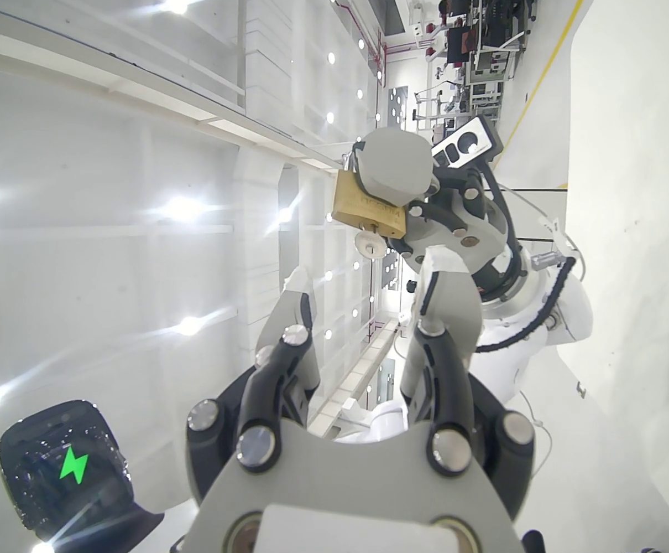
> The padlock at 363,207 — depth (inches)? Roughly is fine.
That's 6 inches.
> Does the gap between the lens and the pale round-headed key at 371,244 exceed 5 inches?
Yes
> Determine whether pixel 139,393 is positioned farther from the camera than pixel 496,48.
No
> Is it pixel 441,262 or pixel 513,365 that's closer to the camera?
Looks like pixel 441,262.
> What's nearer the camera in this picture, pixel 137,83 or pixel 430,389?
Pixel 430,389 is nearer.
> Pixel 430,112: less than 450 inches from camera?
Yes
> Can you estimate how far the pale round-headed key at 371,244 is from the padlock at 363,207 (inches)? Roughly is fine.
Roughly 1 inch.
